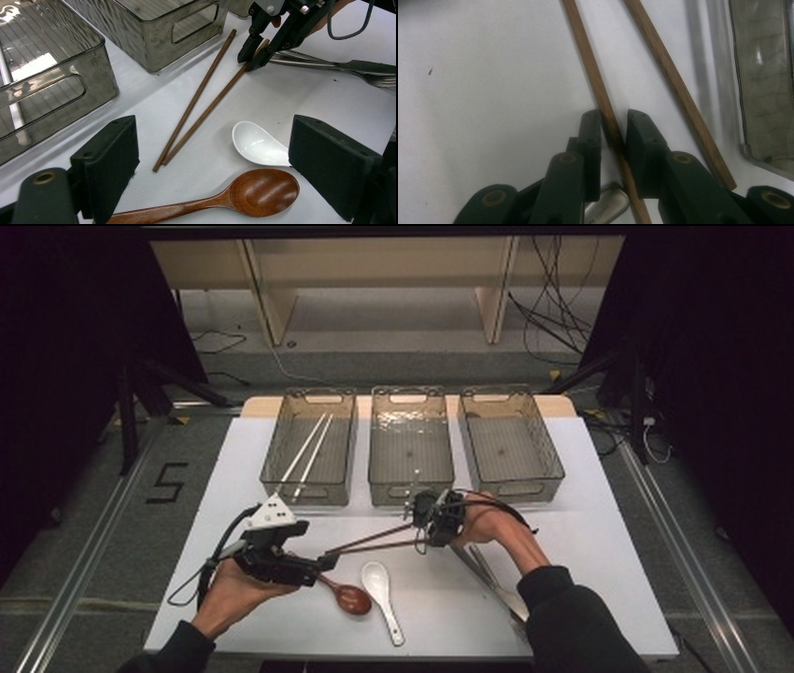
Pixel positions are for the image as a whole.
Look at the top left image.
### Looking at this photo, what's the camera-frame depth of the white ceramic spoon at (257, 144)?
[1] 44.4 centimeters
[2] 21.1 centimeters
2

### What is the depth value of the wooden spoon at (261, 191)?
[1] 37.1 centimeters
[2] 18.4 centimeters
2

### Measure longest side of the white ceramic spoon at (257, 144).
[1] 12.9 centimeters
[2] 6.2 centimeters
2

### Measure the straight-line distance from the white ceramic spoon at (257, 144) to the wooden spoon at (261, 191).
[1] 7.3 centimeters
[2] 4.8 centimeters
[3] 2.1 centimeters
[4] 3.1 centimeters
2

